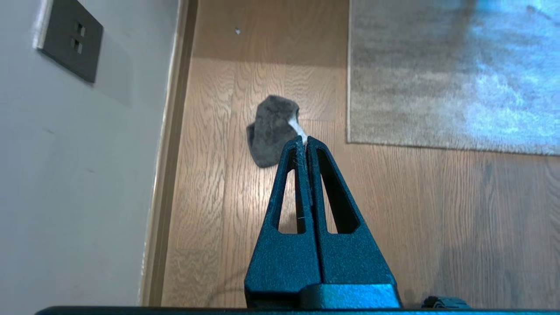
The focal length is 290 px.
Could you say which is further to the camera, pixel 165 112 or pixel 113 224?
pixel 165 112

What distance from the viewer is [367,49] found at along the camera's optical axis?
719 millimetres

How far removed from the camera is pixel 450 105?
69.7 cm

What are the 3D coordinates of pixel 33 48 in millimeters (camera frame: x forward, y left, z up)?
(288, 247, 115)

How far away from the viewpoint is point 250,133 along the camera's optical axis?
68.1 cm

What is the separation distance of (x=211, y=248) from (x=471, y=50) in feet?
2.63

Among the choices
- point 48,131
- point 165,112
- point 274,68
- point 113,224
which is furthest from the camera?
point 274,68

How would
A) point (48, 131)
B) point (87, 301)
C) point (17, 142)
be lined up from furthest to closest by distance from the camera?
point (87, 301) > point (48, 131) > point (17, 142)

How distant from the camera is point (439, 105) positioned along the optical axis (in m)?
0.70

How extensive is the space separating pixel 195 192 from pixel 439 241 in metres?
0.57

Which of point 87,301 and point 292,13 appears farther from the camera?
point 292,13

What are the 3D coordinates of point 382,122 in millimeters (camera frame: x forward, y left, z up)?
(691, -249, 97)

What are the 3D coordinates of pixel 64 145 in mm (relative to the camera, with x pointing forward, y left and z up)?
(338, 254, 20)

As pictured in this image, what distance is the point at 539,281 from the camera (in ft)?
2.10

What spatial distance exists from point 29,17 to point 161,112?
0.33m

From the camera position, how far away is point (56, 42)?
0.31m

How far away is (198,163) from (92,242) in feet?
0.99

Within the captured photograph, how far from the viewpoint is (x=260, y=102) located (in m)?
0.70

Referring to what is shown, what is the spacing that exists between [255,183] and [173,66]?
12.70 inches

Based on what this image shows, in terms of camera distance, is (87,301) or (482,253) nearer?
(87,301)

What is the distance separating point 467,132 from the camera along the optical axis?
687mm

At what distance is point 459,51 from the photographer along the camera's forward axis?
71.9 cm

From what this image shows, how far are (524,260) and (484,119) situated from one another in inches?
13.27
